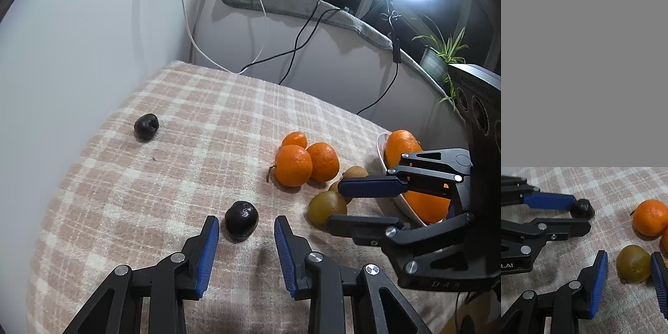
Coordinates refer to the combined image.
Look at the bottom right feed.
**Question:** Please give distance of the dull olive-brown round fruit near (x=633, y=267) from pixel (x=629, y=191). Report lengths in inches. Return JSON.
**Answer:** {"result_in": 4.0}

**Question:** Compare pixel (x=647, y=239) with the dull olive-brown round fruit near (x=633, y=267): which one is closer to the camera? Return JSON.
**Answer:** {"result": "dull olive-brown round fruit near (x=633, y=267)"}

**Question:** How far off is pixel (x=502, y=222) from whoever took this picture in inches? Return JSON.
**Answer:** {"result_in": 4.2}

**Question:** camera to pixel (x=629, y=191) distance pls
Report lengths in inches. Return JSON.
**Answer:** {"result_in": 6.8}

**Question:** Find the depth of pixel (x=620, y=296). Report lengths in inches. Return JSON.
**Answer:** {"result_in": 5.4}

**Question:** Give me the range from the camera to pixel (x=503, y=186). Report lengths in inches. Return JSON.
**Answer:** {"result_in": 5.8}

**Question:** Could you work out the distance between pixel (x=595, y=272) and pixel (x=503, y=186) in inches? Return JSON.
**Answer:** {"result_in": 5.3}

